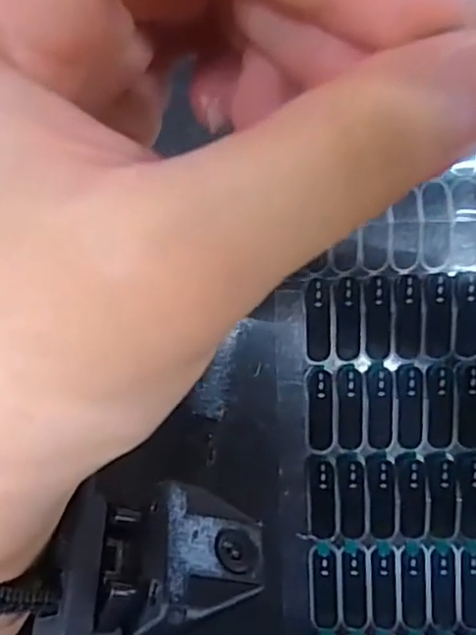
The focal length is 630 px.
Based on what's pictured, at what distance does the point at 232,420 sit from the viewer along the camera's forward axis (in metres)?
0.286

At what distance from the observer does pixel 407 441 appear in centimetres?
28.4

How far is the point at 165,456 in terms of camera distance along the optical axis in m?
0.284

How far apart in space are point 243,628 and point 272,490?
6.8 cm

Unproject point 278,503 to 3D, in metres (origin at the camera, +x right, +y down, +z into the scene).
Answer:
(0.018, 0.085, 0.286)

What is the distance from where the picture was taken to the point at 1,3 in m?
0.065

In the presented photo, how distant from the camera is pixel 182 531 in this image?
0.144m

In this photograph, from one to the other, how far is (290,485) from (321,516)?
0.065 ft

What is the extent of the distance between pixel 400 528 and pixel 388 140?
0.245 m

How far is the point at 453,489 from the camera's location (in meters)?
0.278

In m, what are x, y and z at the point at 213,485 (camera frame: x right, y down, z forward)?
(-0.012, 0.077, 0.287)

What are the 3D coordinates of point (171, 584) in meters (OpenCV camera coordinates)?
(-0.015, 0.058, 0.135)

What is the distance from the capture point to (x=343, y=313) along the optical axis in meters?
0.279

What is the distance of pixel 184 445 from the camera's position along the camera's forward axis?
0.936 feet

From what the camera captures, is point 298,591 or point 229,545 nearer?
point 229,545

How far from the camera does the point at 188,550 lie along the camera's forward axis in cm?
14.1

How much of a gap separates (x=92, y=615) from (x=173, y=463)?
0.146 meters

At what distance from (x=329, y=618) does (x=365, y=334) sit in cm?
13.1

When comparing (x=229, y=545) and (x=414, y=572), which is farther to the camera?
(x=414, y=572)

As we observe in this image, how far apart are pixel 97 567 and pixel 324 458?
15.5 cm
